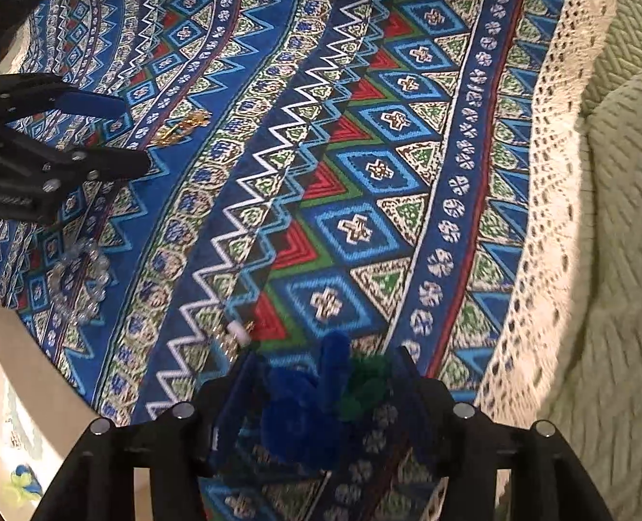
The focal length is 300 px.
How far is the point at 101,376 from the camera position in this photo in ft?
0.41

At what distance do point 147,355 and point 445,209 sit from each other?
0.542 feet

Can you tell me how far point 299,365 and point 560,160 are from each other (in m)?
0.19

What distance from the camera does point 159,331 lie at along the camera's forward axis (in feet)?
0.42

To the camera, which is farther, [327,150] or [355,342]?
[327,150]

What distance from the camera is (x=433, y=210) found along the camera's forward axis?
13.2 centimetres

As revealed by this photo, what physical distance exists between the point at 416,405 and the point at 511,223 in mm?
103

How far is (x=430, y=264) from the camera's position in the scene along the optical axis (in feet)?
0.41

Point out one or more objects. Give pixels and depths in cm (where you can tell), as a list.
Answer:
- green knitted cushion (633,251)
- small white earring (239,331): 12.5 cm
- clear bead bracelet (77,282)

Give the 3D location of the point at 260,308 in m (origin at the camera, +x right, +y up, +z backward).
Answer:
(-0.027, -0.021, -0.128)

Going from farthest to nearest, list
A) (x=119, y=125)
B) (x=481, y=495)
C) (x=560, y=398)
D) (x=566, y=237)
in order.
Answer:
(x=119, y=125)
(x=566, y=237)
(x=560, y=398)
(x=481, y=495)

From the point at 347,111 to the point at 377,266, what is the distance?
9.2cm

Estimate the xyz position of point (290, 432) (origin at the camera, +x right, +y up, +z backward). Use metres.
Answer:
(-0.011, -0.063, -0.096)

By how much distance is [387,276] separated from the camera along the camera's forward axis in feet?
0.41

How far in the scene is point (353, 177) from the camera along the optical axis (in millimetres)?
140

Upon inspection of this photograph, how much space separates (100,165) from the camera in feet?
0.36

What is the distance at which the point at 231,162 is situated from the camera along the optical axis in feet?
0.49

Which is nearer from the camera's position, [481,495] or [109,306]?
[481,495]
